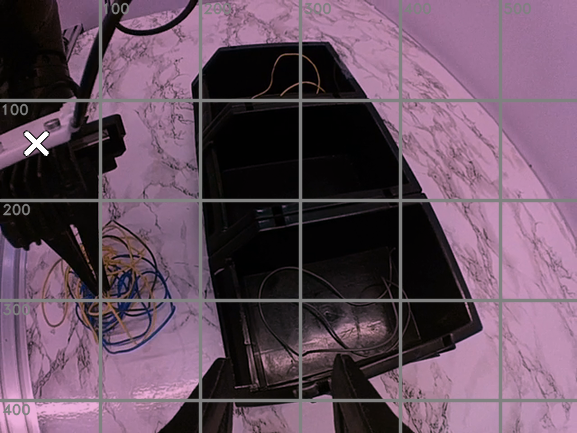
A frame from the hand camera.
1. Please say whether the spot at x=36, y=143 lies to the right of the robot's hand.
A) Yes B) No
B)
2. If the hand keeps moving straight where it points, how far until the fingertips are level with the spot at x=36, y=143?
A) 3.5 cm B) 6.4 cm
A)
